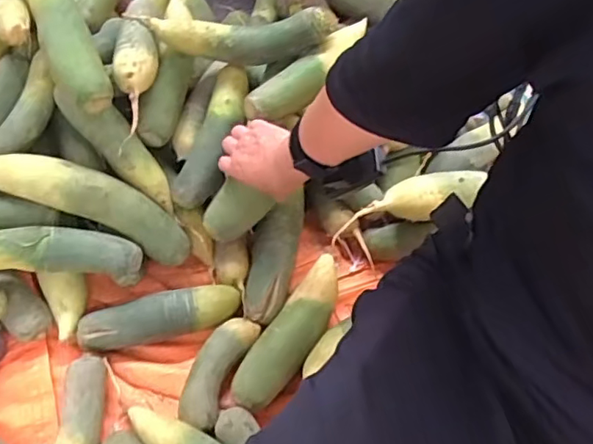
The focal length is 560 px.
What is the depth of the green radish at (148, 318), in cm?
69.8
